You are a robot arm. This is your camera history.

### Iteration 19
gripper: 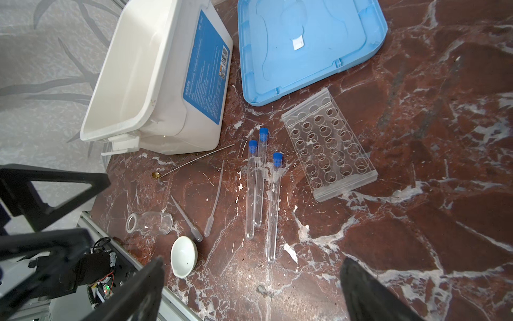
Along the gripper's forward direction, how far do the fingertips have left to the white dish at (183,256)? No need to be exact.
about 177 mm
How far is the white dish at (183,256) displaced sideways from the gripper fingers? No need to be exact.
126 mm to the left

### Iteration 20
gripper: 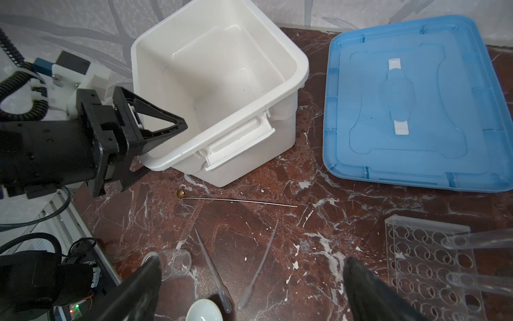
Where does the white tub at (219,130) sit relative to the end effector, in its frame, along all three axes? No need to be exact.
33 mm to the left; 23 mm up; 141 mm forward
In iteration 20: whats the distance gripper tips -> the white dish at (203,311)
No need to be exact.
about 265 mm
